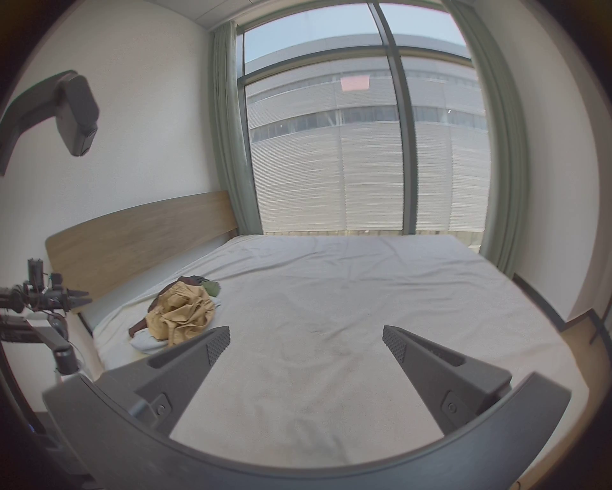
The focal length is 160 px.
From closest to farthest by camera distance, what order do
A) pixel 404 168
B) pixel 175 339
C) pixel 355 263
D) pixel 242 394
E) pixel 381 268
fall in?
pixel 242 394
pixel 175 339
pixel 381 268
pixel 355 263
pixel 404 168

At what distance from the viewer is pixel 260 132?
136.6cm

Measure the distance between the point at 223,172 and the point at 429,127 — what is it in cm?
182.0

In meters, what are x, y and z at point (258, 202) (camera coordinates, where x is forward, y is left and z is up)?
(1.584, 0.463, 0.433)

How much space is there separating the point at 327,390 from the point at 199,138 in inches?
73.41

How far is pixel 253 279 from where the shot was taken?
2.580ft

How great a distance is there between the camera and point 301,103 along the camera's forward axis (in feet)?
3.87

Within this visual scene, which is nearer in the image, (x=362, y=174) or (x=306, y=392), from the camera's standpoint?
(x=306, y=392)

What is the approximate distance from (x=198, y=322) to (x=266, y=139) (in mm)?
1548

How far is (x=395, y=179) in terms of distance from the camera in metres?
1.18

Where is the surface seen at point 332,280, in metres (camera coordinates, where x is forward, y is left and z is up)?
(0.719, -0.118, -0.152)

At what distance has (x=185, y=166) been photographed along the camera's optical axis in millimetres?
1097

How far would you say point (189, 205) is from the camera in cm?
109.7

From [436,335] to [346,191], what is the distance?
120.4cm

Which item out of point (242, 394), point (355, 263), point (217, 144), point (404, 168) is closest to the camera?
point (242, 394)

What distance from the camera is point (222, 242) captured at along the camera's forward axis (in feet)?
4.89

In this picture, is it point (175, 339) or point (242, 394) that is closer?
point (242, 394)

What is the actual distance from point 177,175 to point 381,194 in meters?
1.64

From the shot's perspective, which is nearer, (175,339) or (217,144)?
(175,339)

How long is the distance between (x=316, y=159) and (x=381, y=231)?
81.7 cm

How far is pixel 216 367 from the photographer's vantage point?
13.98 inches

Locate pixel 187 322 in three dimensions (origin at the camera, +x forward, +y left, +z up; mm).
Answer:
(439, 385, -250)

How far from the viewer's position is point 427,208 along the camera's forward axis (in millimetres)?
1099
